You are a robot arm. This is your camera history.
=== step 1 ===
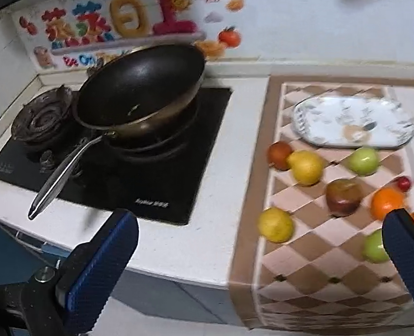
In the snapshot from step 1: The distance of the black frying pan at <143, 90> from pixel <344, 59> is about 0.501m.
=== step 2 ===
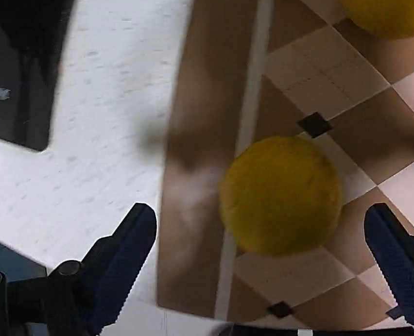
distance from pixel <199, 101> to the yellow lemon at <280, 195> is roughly 0.065m
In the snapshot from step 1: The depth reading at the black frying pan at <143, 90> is 0.683m.
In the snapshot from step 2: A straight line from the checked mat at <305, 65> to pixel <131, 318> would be 1.155m long.
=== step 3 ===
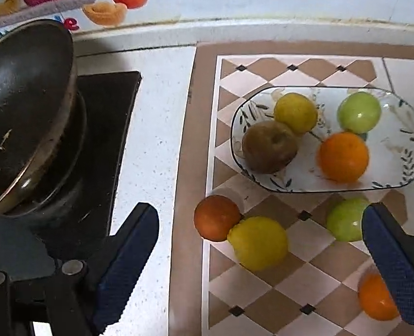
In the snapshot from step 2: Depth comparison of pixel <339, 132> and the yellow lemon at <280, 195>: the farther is pixel <339, 132>.
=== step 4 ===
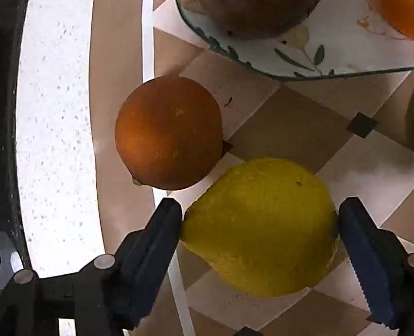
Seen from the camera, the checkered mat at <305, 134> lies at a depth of 0.155m.
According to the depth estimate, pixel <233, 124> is 0.165m from the camera.
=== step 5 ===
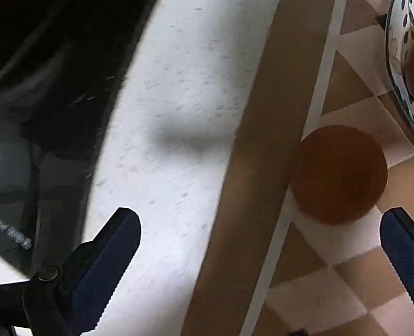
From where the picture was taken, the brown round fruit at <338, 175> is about 0.132m away.
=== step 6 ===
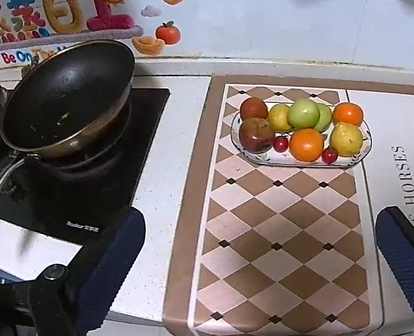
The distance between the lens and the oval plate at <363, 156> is 0.496m.
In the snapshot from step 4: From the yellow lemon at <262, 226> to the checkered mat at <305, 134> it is 0.073m.
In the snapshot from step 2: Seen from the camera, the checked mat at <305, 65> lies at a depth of 0.135m.
